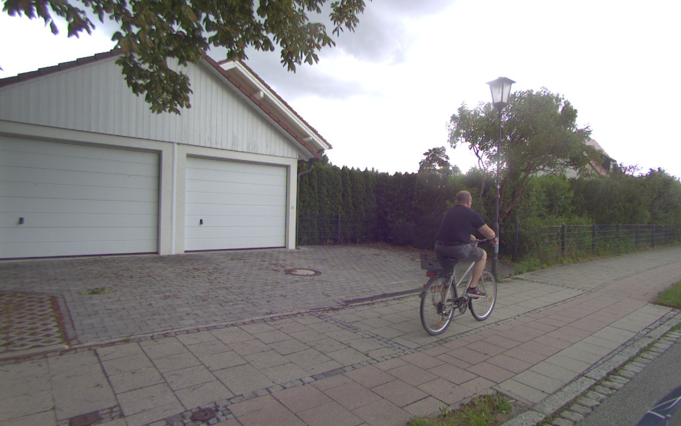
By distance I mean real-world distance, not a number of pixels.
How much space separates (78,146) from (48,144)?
0.49 meters

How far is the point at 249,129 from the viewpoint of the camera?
10163mm

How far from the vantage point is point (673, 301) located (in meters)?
6.72

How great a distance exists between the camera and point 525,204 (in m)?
12.1

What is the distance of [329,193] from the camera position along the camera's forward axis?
45.1 feet

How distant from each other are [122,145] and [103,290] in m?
3.91

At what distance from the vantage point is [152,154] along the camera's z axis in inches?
351

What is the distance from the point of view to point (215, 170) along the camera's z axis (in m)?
9.82

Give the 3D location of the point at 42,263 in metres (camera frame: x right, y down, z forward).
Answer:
(-5.49, 0.90, 7.28)

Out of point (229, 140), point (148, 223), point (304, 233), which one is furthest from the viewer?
point (304, 233)

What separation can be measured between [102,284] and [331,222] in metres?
8.48

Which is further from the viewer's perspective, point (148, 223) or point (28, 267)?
point (148, 223)

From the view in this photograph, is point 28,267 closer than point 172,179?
Yes

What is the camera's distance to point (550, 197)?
1413 cm

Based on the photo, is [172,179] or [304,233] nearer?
[172,179]

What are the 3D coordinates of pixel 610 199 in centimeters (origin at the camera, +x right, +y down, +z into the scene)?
(1061, -50, 1515)

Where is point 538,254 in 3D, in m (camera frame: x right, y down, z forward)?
(5.51, 1.10, 10.79)

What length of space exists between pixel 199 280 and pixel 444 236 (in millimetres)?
4174

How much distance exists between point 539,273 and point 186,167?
8.67m

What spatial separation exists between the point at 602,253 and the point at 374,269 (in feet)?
30.3

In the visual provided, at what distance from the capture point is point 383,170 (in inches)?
609

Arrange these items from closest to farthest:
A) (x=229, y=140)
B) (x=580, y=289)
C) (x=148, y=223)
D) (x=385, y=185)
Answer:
1. (x=580, y=289)
2. (x=148, y=223)
3. (x=229, y=140)
4. (x=385, y=185)

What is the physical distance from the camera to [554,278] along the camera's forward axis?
8527 millimetres
